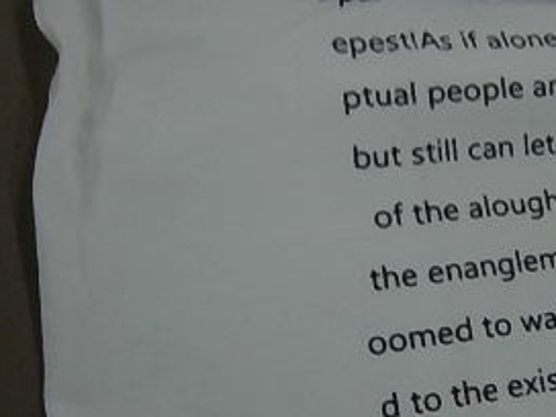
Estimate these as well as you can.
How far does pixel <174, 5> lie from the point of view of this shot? 33.4 centimetres
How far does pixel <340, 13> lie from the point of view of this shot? 35.1 centimetres
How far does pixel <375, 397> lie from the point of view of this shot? 31.6 centimetres
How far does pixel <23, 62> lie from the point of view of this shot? 31.7 centimetres
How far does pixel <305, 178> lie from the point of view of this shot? 33.0 centimetres
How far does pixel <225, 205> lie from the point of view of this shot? 32.1 centimetres
